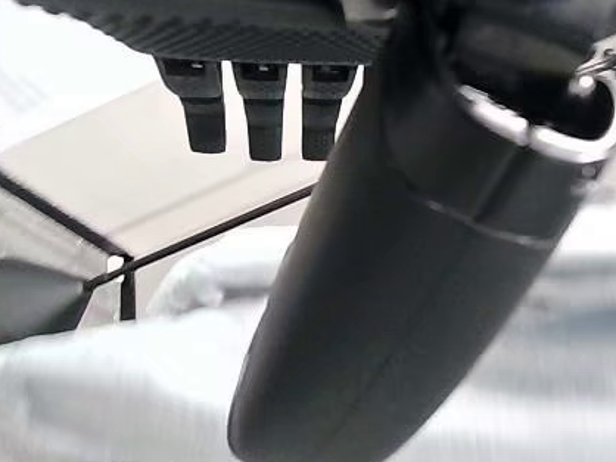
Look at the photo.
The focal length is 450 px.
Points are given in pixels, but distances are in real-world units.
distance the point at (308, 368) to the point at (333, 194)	3.8 centimetres
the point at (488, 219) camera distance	6.5 centimetres
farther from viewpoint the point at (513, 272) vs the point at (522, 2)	The point at (513, 272)
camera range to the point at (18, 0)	6.1 centimetres
